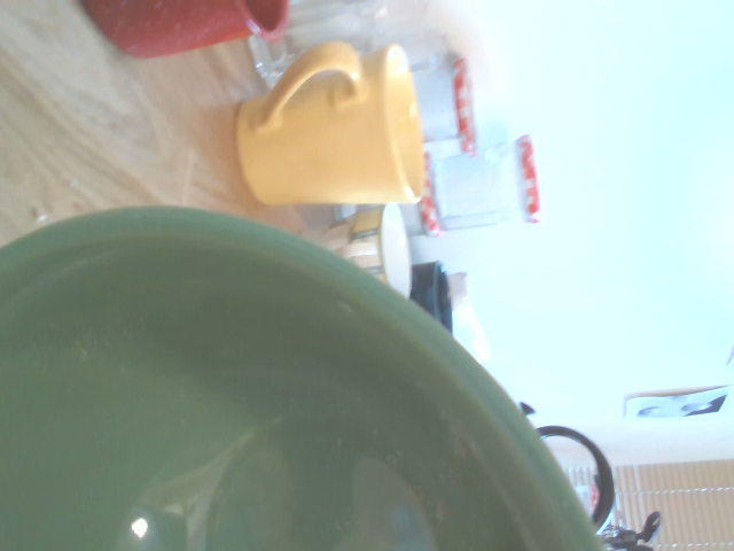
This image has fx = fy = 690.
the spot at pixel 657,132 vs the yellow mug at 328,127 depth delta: 27.9 centimetres
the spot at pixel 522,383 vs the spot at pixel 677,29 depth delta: 45.6 centimetres
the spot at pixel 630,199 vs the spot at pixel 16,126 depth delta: 50.0 centimetres
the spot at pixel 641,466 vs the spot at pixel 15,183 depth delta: 95.8 centimetres
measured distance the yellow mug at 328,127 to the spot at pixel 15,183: 20.0 centimetres
